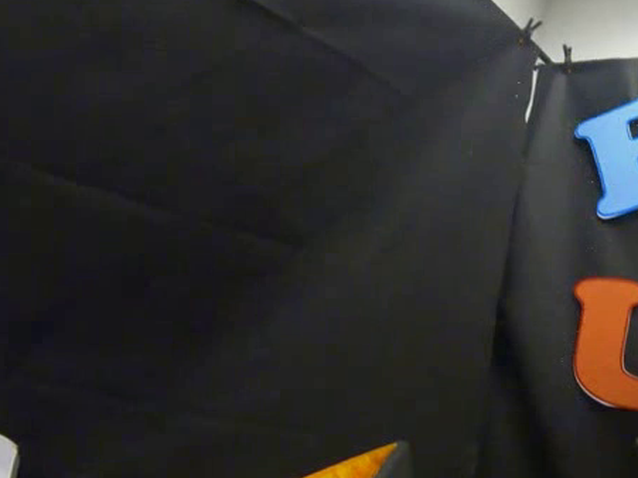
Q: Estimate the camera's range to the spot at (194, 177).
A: approx. 59.4 centimeters
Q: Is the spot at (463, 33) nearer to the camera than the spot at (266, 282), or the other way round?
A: the spot at (266, 282)
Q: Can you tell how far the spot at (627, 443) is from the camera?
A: approx. 64.7 centimeters
